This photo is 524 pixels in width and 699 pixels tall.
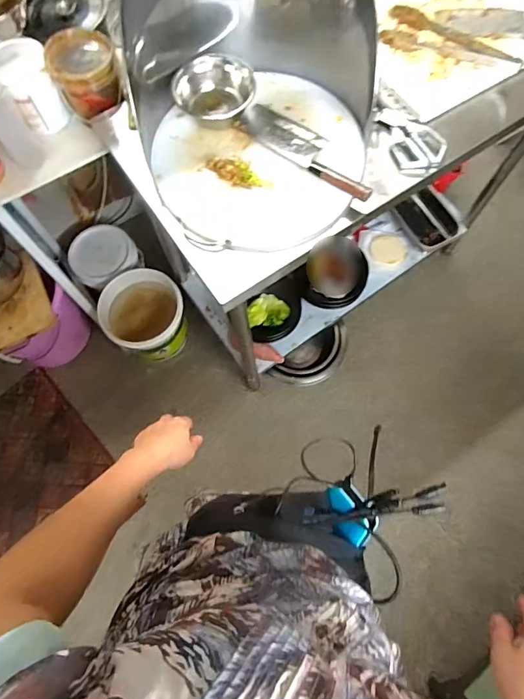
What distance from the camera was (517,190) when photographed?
5.882 feet

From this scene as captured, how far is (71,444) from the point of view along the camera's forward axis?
1409 millimetres

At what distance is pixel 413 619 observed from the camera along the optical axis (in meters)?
1.20

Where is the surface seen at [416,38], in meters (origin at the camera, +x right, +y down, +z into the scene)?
(0.313, -0.628, 0.864)

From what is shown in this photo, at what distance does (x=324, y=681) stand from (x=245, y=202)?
2.315 feet

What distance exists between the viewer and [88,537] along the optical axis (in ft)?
1.35

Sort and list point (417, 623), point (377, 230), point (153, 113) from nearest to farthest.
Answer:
point (153, 113), point (417, 623), point (377, 230)

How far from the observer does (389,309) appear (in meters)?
1.45

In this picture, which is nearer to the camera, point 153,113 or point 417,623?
point 153,113

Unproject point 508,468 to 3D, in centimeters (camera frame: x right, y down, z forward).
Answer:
(75.8, 36.5, 131.9)

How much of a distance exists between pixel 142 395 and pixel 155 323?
0.842 ft

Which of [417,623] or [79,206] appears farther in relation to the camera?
[79,206]

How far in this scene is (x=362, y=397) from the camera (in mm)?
1442

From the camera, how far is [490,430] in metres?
1.35

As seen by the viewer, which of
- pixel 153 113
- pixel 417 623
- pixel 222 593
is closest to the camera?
pixel 222 593

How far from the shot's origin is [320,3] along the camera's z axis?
2.246 feet

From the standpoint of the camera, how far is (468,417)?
1.38 metres

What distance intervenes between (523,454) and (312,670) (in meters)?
1.36

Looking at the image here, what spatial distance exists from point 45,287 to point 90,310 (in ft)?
0.60

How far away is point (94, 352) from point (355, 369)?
905 millimetres

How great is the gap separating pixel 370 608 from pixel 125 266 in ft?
4.19

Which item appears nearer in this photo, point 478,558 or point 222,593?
point 222,593

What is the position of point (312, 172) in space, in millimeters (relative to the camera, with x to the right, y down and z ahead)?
(91, -318, 769)
